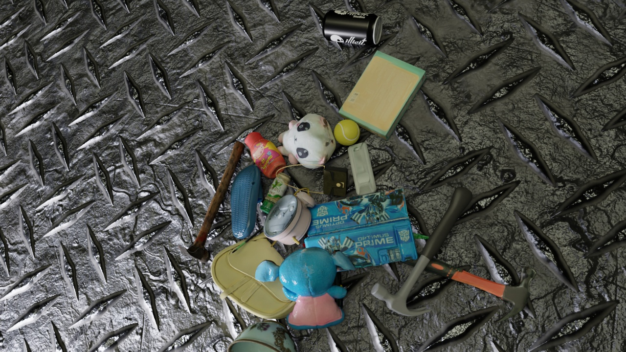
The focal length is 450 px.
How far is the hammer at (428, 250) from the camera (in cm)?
96.0
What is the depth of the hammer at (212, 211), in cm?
116.9
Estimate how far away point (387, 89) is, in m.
1.113
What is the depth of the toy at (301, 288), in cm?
97.9
